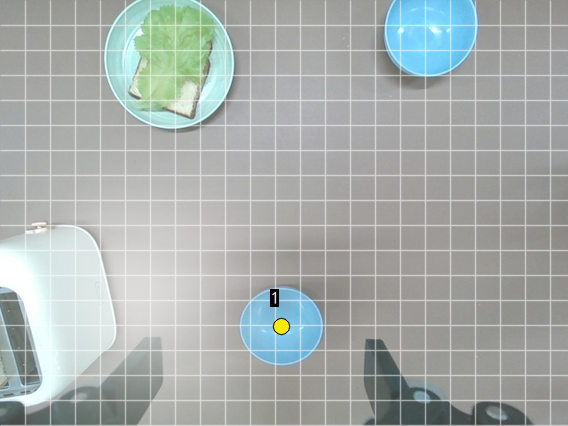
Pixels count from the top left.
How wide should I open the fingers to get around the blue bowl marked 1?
around 5.4 in
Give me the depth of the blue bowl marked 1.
around 23.6 in
